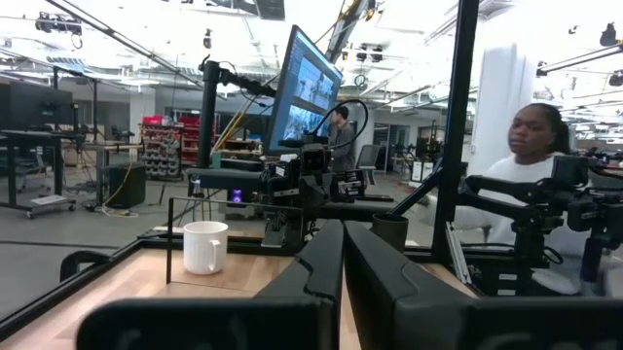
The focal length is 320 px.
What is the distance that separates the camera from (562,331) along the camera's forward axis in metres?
0.04

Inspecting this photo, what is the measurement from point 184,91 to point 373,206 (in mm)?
5321

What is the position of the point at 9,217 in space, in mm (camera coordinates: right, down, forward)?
(-3247, 418, 3322)

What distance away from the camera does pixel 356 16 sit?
312.1 cm

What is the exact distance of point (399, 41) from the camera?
16.291ft

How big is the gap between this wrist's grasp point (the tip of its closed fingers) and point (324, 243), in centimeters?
2.5

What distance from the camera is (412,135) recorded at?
538.2cm

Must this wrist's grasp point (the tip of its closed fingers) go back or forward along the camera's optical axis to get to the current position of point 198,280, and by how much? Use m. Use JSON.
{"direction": "forward", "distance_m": 0.488}

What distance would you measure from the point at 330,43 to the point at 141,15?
2936mm

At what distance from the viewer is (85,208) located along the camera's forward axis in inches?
151.58

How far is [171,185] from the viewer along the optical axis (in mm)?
5298

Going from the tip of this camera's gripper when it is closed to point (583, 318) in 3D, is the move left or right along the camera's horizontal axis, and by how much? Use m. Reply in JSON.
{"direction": "right", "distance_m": 0.020}

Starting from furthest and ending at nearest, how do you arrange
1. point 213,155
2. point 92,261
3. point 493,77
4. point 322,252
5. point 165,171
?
point 165,171 > point 493,77 > point 213,155 > point 92,261 > point 322,252

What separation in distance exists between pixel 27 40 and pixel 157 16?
2.12m

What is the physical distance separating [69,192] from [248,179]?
14.106 ft

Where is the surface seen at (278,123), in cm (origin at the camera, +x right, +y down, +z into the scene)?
(-11.8, -18.1, 105.2)

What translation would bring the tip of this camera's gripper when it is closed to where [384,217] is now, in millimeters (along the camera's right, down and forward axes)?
(150, 71, 616)

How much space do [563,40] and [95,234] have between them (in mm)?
5642

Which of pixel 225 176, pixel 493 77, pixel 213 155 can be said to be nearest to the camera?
pixel 225 176

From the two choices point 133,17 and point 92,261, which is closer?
point 92,261

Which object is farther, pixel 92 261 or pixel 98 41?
pixel 98 41

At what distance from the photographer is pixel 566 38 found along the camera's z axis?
3.75m

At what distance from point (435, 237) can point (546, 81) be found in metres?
4.47

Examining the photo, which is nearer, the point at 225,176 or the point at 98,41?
the point at 225,176

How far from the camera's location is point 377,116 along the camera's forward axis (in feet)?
17.59

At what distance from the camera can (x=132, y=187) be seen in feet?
13.72

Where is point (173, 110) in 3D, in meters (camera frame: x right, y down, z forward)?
(-2.481, -1.197, 5.537)
